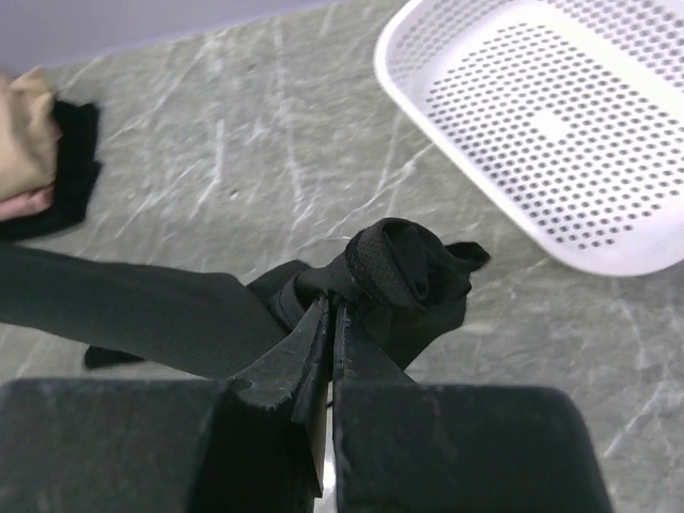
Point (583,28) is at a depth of 17.8 in.
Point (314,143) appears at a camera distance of 21.2 in.
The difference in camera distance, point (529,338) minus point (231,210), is -5.8 in.
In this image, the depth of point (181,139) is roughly 24.2 in.
